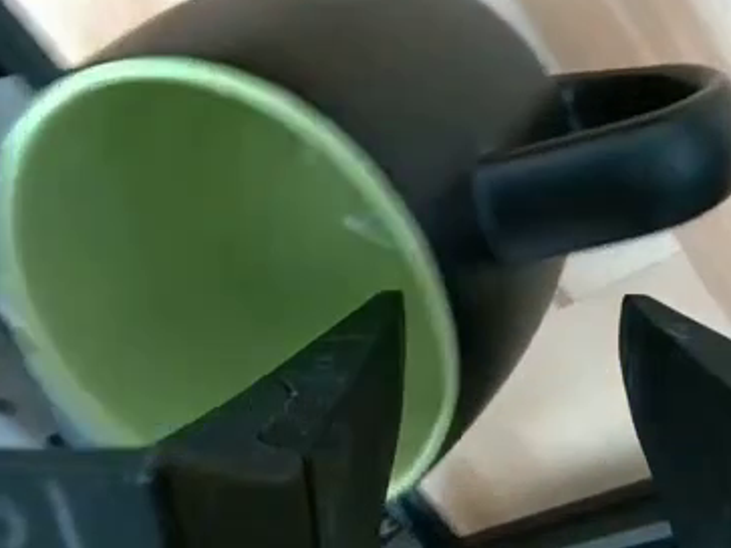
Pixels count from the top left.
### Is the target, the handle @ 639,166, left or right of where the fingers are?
Looks like right.

